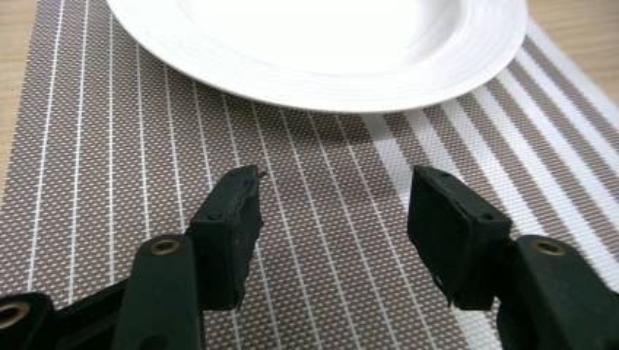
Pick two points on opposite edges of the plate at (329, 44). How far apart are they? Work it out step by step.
True span ≈ 14.6 cm
Edge pixels: (155, 56), (513, 56)
Span in pixels = 513 - 155 = 358 px
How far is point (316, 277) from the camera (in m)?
0.116
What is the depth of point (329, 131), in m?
0.150
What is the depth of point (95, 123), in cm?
14.0
